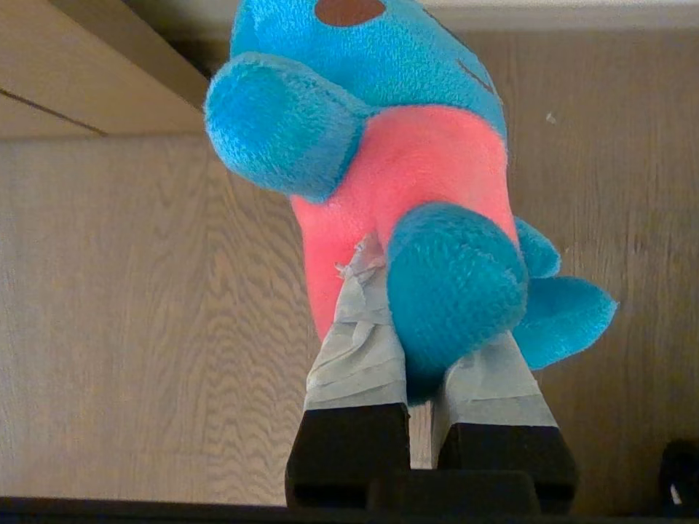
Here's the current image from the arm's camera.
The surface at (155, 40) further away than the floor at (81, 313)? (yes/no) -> No.
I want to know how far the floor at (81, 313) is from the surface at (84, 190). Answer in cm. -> Around 15.9 centimeters.
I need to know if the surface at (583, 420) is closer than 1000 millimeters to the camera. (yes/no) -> Yes.
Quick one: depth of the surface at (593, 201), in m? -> Around 0.560 meters.
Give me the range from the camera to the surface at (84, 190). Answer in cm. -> Around 61.4 centimeters.
